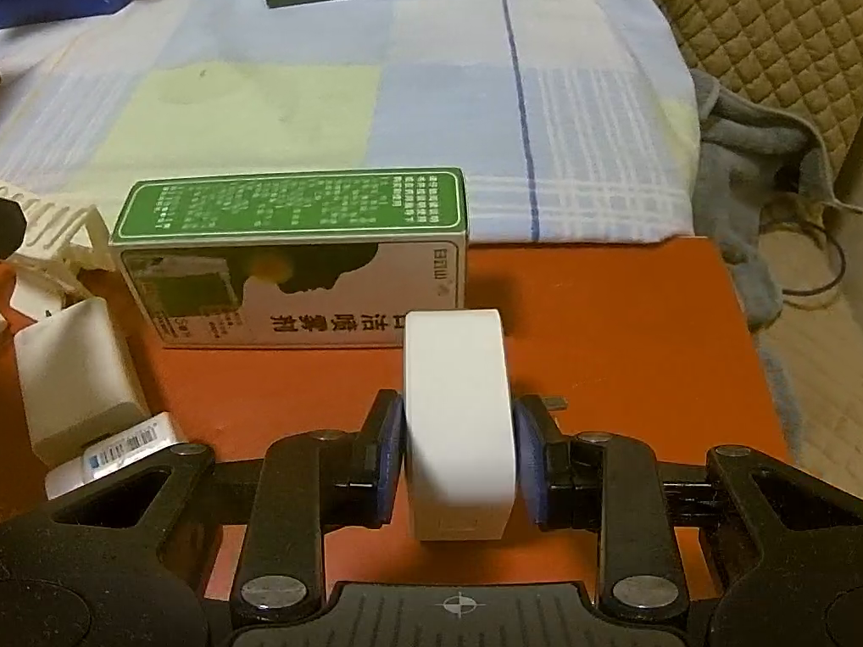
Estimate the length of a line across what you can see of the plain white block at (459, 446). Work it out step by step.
Actual size ~ 5.6 cm
Edge pixels: (457, 310), (462, 539)
Apparent size = sqrt((462 - 457)**2 + (539 - 310)**2) = 229 px
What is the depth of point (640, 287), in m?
0.246
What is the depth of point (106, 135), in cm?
29.9
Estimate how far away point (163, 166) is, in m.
0.281
